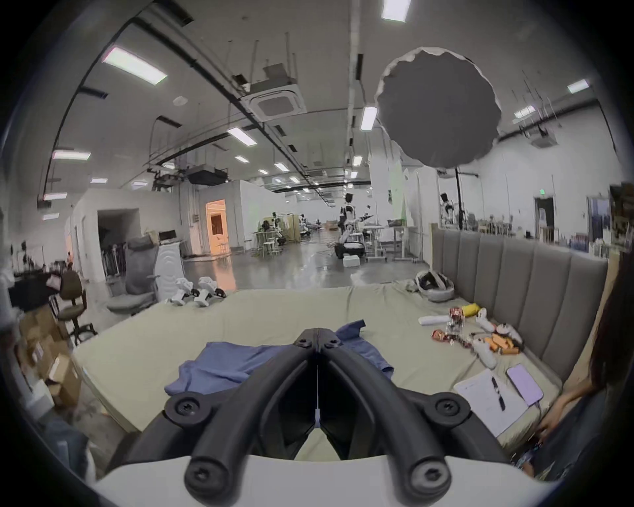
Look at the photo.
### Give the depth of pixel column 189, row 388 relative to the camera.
The depth of pixel column 189, row 388 is 37.7 centimeters.

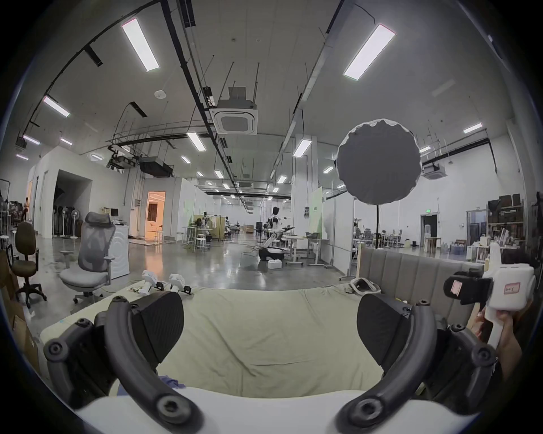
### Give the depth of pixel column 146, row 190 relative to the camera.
The depth of pixel column 146, row 190 is 618.2 centimeters.

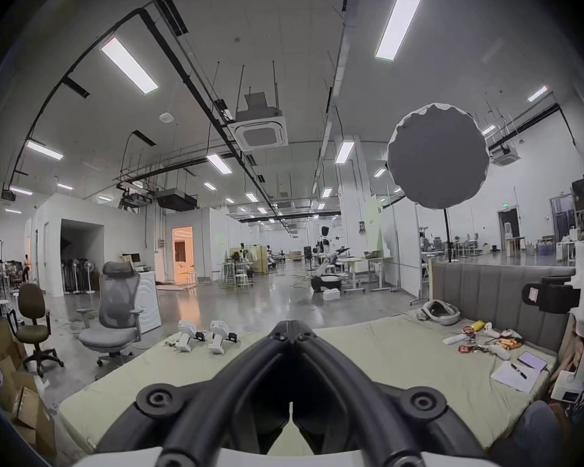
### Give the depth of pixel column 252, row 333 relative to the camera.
The depth of pixel column 252, row 333 is 118.6 centimeters.

